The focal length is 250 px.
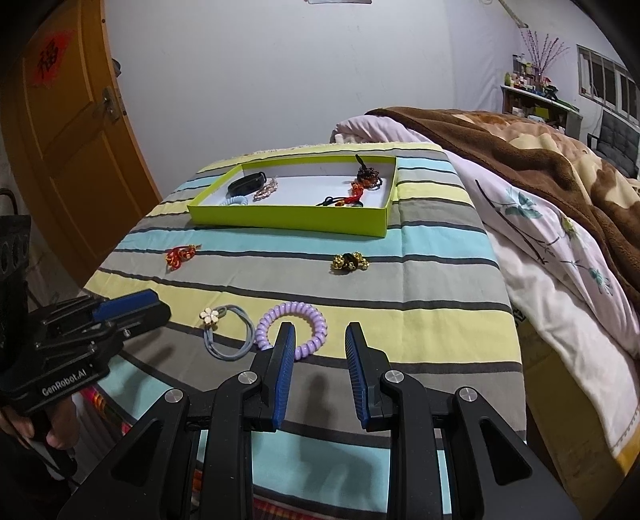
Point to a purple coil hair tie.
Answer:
[294,326]

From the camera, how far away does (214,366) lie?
0.551 feet

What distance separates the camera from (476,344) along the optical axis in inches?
5.64

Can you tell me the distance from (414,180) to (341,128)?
0.545 m

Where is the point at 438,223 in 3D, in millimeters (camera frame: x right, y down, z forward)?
(130, -49, 240)

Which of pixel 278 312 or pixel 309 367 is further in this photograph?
pixel 278 312

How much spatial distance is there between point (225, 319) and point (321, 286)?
90 millimetres

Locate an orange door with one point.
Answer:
(67, 140)

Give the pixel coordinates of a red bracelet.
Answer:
(179,255)

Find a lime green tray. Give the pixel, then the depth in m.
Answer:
[288,219], 0.269 m

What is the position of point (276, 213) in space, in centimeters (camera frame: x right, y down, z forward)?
(-4.6, -6.1, 26.8)

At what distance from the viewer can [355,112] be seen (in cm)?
127.8

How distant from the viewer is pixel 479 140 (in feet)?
1.623

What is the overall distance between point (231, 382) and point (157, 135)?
5.047 feet

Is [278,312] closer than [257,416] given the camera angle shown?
No

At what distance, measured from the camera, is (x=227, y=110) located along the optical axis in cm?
108.7

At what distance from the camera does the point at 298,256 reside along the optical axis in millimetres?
246

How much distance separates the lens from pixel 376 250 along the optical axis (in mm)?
233

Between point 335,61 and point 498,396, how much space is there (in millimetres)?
1567

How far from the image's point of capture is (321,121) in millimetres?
1276

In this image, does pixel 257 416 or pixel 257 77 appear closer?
pixel 257 416

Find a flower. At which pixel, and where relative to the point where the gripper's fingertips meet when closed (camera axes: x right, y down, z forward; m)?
[228, 329], offset (-0.076, 0.015, 0.064)
